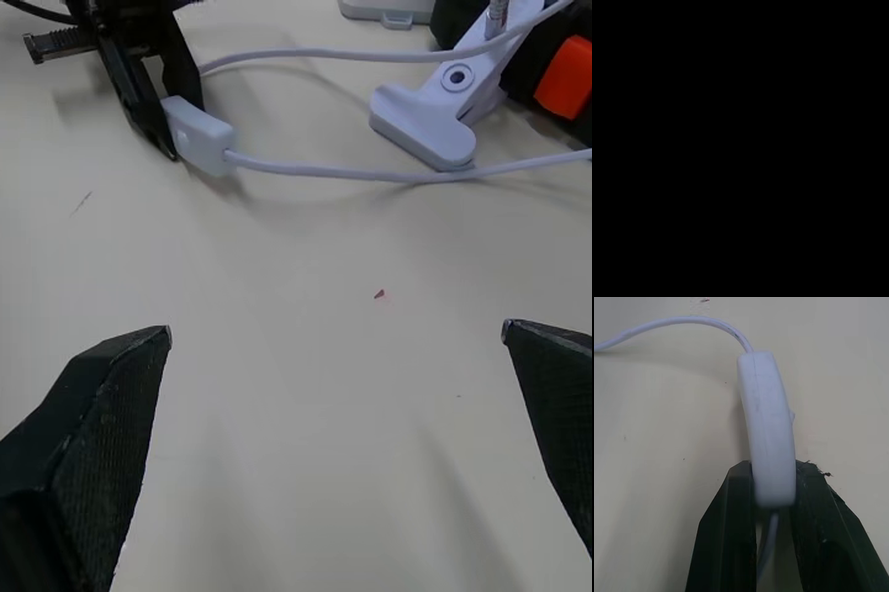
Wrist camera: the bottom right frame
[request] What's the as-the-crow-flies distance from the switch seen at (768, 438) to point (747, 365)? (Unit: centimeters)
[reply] Roughly 2.7 cm.
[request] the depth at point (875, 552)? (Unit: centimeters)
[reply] Roughly 5.8 cm.
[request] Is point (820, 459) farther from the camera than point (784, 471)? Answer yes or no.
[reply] Yes.
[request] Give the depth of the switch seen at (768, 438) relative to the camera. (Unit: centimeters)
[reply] Roughly 7.5 cm.
